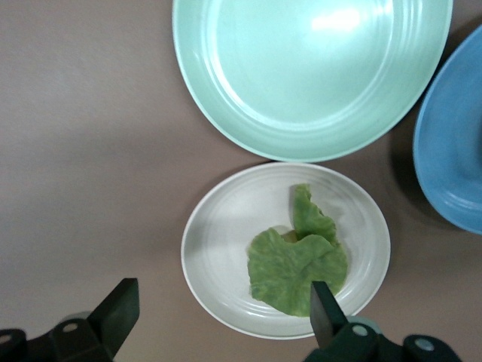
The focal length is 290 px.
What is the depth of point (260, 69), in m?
0.238
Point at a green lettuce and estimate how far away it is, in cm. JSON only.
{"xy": [297, 265], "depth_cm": 28.5}
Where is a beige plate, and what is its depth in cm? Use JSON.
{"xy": [219, 241], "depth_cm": 29.7}
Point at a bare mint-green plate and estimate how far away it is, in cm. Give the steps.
Location: (301, 68)
Endpoints: (184, 81), (428, 81)
Apparent span = 428 − 184 = 244 px
Real span ≈ 18.5 cm
Depth = focal length × real span ÷ apparent span = 290 × 18.5 ÷ 244 = 22.0 cm
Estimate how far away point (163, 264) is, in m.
0.316
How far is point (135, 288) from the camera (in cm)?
14.8
